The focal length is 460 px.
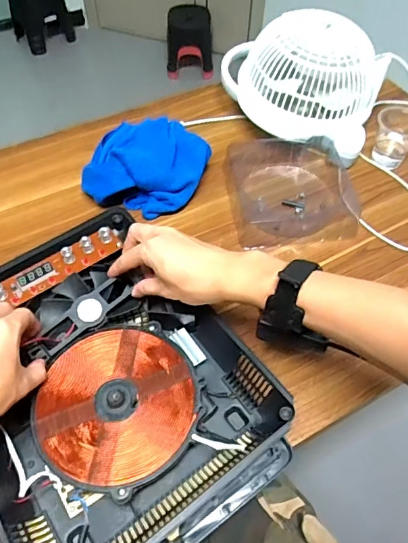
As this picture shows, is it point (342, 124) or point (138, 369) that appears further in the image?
point (342, 124)

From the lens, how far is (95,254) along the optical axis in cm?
55.5

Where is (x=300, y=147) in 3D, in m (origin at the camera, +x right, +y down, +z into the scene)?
(0.153, -0.195, 0.721)

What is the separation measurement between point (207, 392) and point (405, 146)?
1.709 feet

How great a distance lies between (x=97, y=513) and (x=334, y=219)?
1.514 feet

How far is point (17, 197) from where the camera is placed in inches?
26.97

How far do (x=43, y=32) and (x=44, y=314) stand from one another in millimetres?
2297

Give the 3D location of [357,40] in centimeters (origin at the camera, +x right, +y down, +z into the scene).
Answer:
(23.9, -35.8, 70.8)

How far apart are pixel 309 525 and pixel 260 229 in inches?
15.09

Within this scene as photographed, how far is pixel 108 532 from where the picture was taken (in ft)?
1.37

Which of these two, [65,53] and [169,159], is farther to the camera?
[65,53]

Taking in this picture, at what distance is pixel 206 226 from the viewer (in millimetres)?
645

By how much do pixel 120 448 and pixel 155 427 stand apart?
0.04 m

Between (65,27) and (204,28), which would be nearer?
(204,28)

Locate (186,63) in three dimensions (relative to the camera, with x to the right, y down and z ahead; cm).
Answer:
(-8.8, -102.7, 226.7)

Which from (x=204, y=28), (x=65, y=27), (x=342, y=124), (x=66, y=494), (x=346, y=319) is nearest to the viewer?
(x=346, y=319)

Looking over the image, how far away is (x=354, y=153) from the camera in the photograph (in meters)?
0.72

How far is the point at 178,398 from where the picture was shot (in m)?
0.45

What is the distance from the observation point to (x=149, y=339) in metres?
0.48

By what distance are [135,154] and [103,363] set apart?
299mm

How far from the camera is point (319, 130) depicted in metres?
0.72

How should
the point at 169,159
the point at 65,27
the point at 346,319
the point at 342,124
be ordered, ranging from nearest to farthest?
1. the point at 346,319
2. the point at 169,159
3. the point at 342,124
4. the point at 65,27

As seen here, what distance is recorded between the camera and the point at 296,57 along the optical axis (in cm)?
68.9
